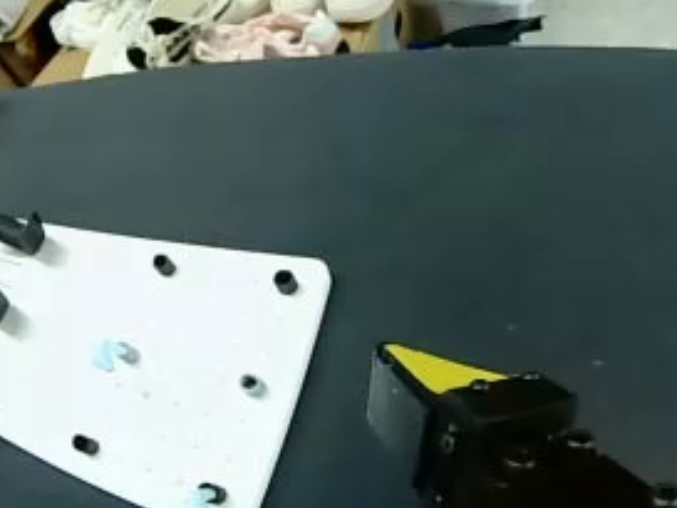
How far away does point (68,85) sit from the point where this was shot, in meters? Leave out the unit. 0.466
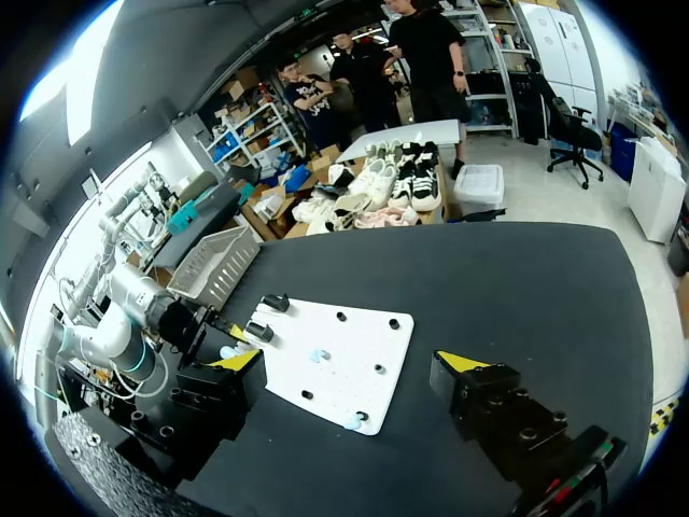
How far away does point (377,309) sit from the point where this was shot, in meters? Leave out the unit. 0.320
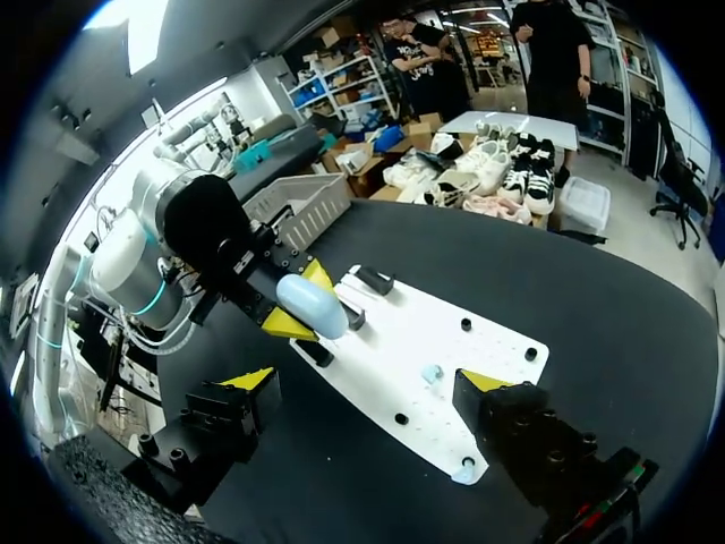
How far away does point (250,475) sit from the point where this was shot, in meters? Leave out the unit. 0.216
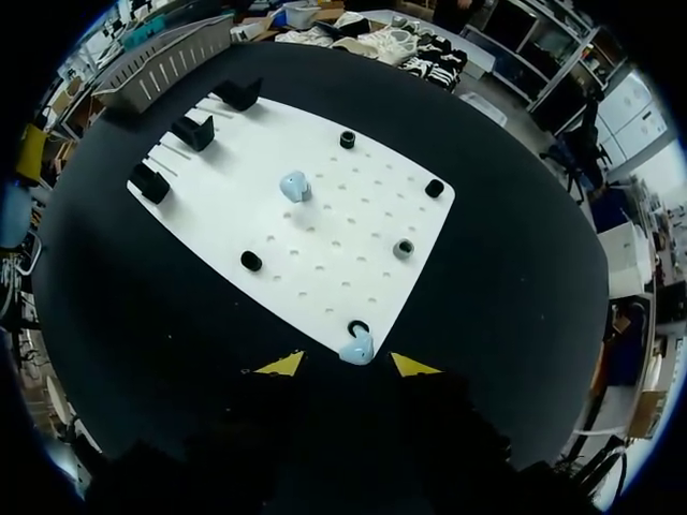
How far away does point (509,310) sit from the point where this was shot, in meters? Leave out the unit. 0.164
